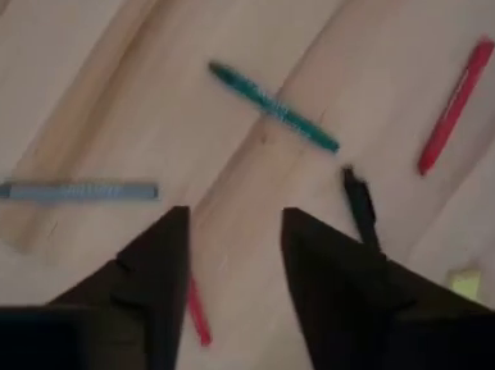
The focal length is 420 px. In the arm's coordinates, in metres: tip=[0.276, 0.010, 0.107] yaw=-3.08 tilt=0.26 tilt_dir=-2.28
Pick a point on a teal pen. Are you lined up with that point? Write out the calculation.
Teal pen: at (222, 71)
Spot straight below the gripper: (182, 157)
Offset right in the picture ≈ 0.021 m
Offset up in the picture ≈ 0.047 m
Picture right, in the arm's axes = (cos(yaw), sin(yaw)) = (cos(-3.08), sin(-3.08)) = (-0.998, -0.062)
Picture up, in the arm's axes = (-sin(yaw), cos(yaw)) = (0.062, -0.998)
Move = offset right * picture right + offset up * picture up = 0.021 * (-0.998, -0.062) + 0.047 * (0.062, -0.998) = (-0.018, -0.048) m
Target = tip + move = (0.276, 0.010) + (-0.018, -0.048) = (0.258, -0.038) m
Distance to move = sqrt((-0.018)^2 + (-0.048)^2) = 0.051 m
Lined up (within 0.02 m)? 0.051 >= 0.02, so no
